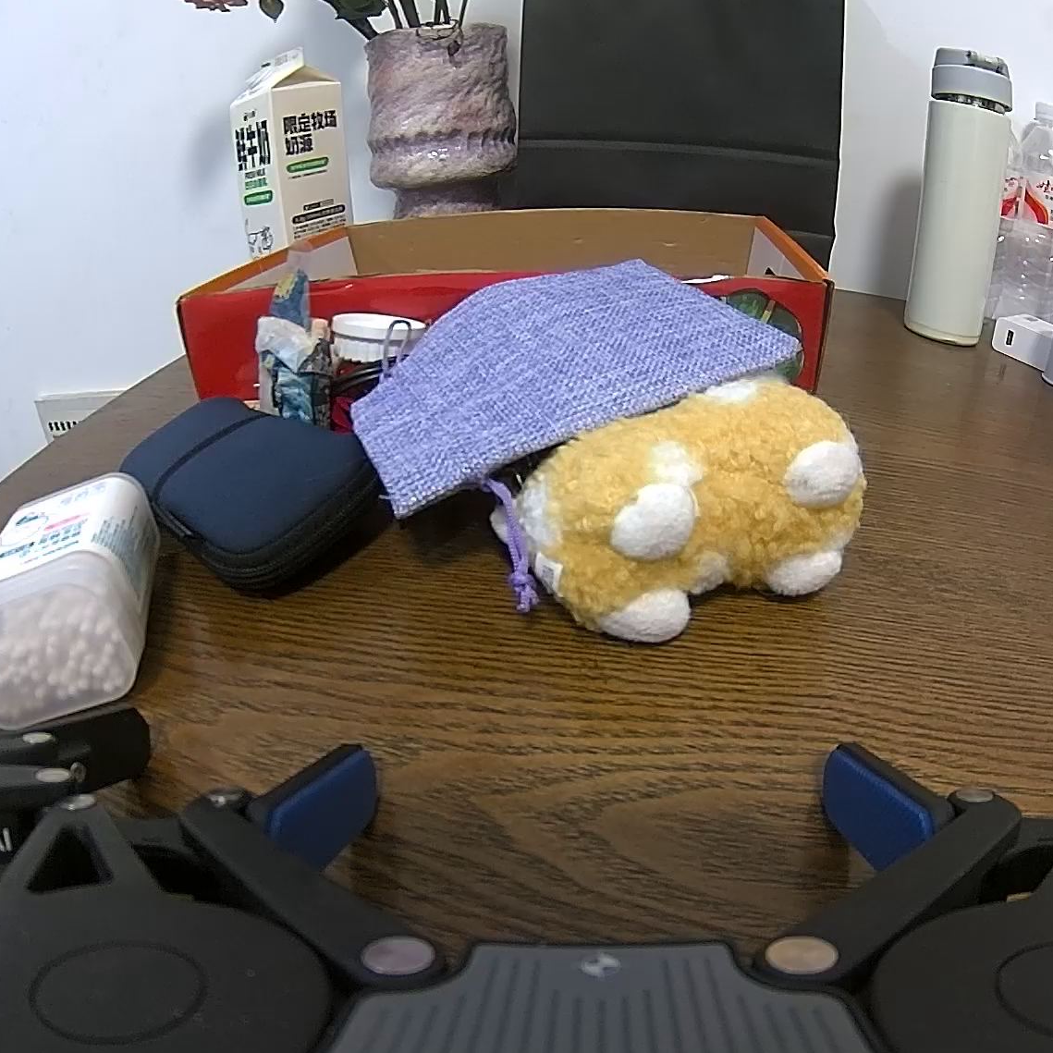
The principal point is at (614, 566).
What is the 3D position of the plush toy relative to the camera, given as x, y, z in m with axes x right, y down, z forward?
Answer:
[0.028, -0.022, 0.177]
Measured from the camera, what are the coordinates of the pouch along x right, y down, z forward? Please use m.
Answer:
[-0.013, -0.069, 0.209]
Relative to the camera, what is the 3D location of the thermos? Give three values in m along the axes x right, y down, z forward.
Answer:
[0.259, -0.288, 0.391]
